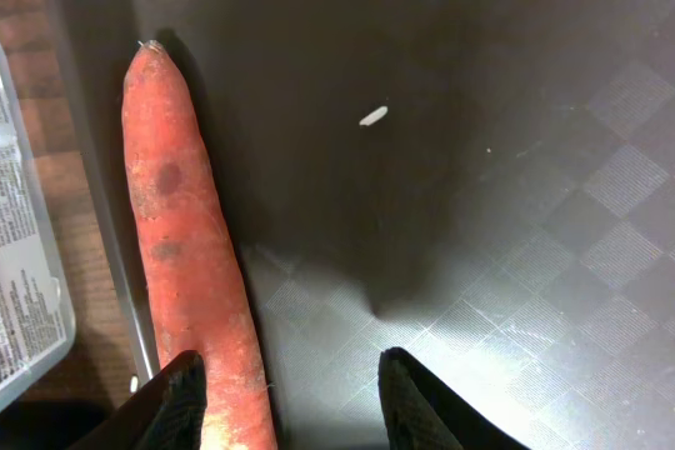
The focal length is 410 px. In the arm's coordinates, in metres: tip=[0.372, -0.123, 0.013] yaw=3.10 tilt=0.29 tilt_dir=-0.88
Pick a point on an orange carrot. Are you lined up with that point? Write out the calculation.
Orange carrot: at (195, 285)
Where the gripper would land: (303, 326)
Offset right in the image ~ -0.023 m
Offset up in the image ~ 0.018 m
Image right, in the arm's axes = (cos(yaw), sin(yaw)) = (cos(3.10), sin(3.10)) = (-0.999, 0.042)
Image up, in the arm's axes = (-sin(yaw), cos(yaw)) = (-0.042, -0.999)
Move = offset right * image right + offset up * image up = -0.023 * (-0.999, 0.042) + 0.018 * (-0.042, -0.999) = (0.022, -0.019) m
Goal = tip + move = (0.372, -0.123) + (0.022, -0.019) = (0.394, -0.142) m
Length of the move = sqrt(0.022**2 + (-0.019)**2) = 0.029 m
Lined up (within 0.02 m)? 0.029 >= 0.02, so no
